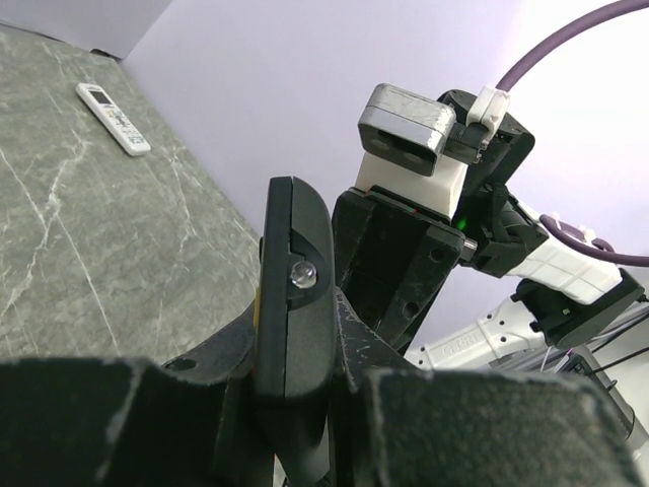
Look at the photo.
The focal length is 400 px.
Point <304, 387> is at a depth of 6 cm.
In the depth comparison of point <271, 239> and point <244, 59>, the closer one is point <271, 239>.
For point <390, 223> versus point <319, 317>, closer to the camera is point <319, 317>.
